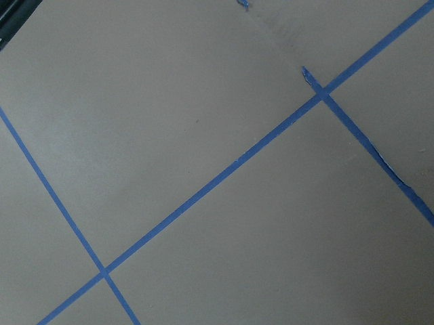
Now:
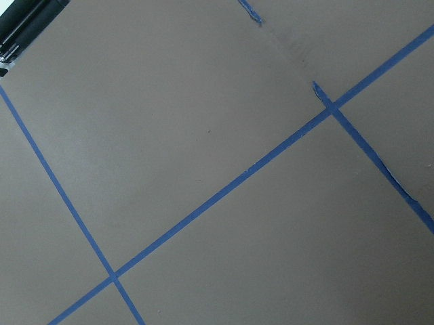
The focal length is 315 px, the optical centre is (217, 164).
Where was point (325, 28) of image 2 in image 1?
[313, 10]
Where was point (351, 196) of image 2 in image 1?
[343, 184]
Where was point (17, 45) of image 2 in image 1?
[0, 38]
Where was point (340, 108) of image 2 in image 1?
[330, 94]
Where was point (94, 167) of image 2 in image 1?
[81, 161]
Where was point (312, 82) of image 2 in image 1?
[302, 67]
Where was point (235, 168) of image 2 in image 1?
[225, 158]
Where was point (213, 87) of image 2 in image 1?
[201, 75]
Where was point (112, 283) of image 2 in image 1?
[103, 279]
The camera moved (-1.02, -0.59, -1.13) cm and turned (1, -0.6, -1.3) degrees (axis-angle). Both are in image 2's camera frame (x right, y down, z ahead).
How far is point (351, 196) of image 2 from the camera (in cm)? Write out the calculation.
Same point in image 1: (343, 184)
Lens distortion: small
With the camera's turn undone = (343, 184) rotated by (-1, 0.6, 1.3) degrees = (346, 193)
Shift in x = 346 − 351 = -5 px, too small to triangulate
Depth ≈ 38.8 cm
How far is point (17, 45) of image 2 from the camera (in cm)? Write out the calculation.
Same point in image 1: (0, 38)
Lens distortion: small
With the camera's turn undone = (0, 38) rotated by (-1, 0.6, 1.3) degrees = (9, 40)
Shift in x = 9 − 17 = -8 px, too small to triangulate
Depth ≈ 63.0 cm
